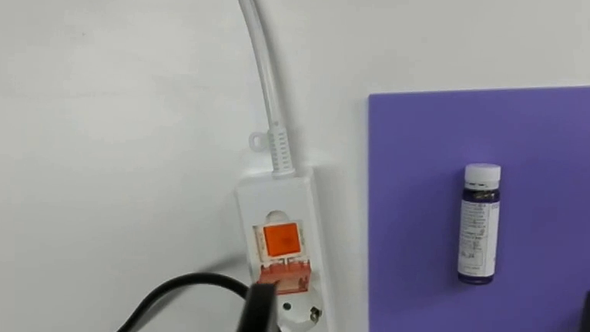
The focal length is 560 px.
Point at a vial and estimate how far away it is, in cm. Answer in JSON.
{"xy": [481, 176], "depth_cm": 36.2}
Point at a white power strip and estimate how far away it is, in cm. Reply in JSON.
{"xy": [276, 199], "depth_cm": 35.8}
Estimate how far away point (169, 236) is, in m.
0.406
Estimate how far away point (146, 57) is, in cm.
37.0
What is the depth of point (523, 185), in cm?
38.2
